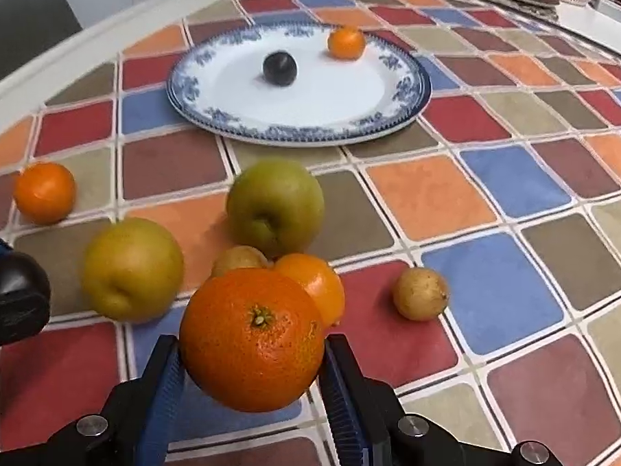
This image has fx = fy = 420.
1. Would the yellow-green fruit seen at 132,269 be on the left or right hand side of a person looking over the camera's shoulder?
Left.
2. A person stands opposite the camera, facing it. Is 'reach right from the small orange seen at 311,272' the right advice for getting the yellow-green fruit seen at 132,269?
Yes.
